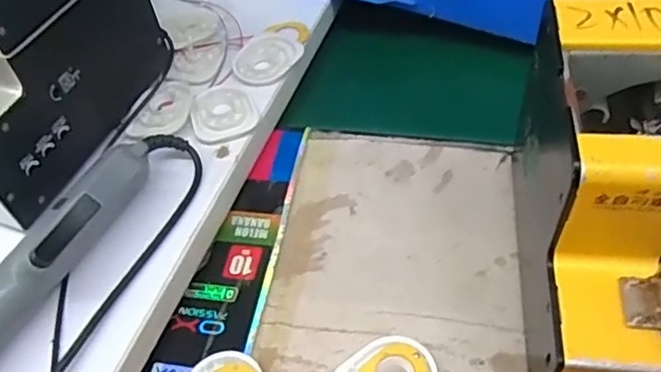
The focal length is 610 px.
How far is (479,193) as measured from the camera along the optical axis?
1.417ft

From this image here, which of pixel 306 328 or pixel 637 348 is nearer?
pixel 637 348

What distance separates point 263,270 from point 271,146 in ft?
0.359

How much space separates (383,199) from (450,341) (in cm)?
11.4

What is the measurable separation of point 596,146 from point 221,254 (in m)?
0.258

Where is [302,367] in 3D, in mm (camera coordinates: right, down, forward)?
(-17, 109, 364)

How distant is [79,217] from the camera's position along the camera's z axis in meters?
0.357

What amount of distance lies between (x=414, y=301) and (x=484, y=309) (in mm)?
43

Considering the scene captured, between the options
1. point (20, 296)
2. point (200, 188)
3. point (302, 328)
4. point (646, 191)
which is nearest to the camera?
point (646, 191)

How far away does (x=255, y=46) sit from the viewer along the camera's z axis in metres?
0.503

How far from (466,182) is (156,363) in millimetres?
242

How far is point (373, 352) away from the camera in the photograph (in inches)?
14.15

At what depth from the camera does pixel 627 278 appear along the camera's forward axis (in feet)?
0.946

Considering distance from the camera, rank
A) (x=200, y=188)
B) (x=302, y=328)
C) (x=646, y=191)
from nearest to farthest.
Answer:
(x=646, y=191)
(x=302, y=328)
(x=200, y=188)

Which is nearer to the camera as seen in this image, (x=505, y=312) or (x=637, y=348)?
(x=637, y=348)

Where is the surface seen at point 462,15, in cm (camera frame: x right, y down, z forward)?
(11.3, -14.7, 52.2)

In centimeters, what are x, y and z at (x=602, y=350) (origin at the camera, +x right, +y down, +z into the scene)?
(12.1, 7.4, 27.1)

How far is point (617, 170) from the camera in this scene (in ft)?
0.831

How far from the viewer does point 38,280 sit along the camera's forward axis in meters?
0.354

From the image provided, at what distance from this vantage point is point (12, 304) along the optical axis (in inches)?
13.35

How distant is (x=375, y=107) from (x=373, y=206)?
0.630 feet

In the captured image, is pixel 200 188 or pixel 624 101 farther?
pixel 200 188

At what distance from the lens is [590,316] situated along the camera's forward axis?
281 mm
